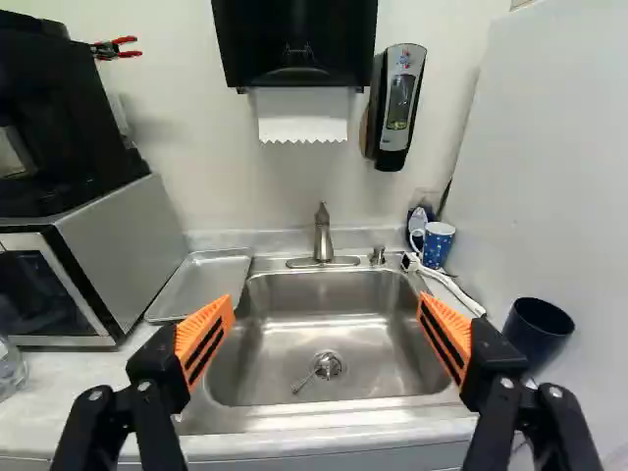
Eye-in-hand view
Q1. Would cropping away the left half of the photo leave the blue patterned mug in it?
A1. yes

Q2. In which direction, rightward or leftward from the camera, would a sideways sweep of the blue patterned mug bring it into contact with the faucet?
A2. leftward

